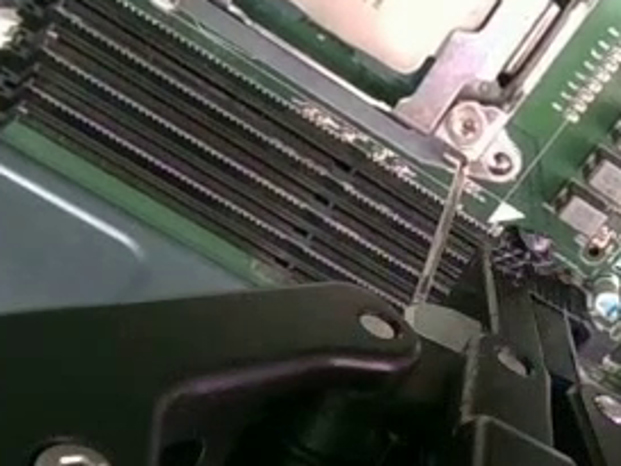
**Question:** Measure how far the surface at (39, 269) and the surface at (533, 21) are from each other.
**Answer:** Around 12.3 cm

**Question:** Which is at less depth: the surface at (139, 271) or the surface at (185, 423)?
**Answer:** The surface at (185, 423)

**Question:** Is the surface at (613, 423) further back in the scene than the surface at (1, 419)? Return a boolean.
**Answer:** True

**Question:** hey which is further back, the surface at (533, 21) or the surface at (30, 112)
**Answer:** The surface at (30, 112)

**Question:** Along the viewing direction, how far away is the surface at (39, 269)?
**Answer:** Around 21.7 cm

